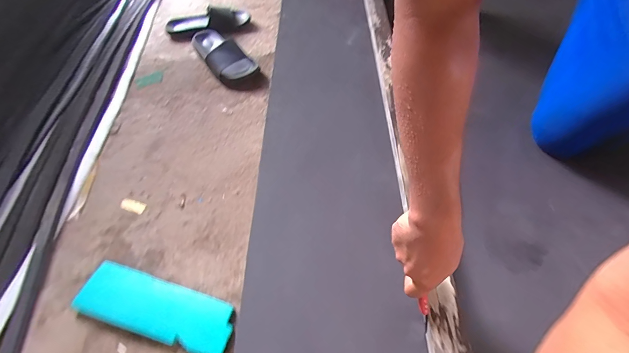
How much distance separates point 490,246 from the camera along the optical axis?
537mm

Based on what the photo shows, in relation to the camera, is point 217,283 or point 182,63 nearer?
point 217,283

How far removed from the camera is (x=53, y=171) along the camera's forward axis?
710mm

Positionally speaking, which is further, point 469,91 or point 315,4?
point 315,4

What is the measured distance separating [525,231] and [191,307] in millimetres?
609

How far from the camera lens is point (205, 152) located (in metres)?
0.720

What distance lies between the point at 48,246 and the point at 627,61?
3.440 feet

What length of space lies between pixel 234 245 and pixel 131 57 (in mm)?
719

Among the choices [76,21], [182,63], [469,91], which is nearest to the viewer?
[469,91]

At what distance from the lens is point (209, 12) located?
1.011 m

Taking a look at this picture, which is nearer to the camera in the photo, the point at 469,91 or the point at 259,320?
the point at 469,91

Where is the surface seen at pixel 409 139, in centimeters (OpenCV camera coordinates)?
(11.0, -4.3, 34.7)

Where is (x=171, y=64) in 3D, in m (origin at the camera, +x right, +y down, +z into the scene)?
(-0.432, -0.338, 0.927)

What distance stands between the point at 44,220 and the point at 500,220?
0.895 m

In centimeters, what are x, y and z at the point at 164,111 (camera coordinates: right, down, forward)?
(-39.1, -17.0, 80.3)

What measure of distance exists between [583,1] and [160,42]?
1.067 metres

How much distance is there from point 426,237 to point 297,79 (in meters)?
0.569

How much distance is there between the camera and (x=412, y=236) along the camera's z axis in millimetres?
394

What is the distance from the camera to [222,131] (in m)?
0.754

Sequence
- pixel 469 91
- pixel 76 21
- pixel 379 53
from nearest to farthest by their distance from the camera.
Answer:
pixel 469 91
pixel 379 53
pixel 76 21

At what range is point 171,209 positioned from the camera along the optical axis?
25.46 inches

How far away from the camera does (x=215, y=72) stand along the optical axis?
82.9 cm

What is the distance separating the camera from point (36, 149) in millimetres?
718
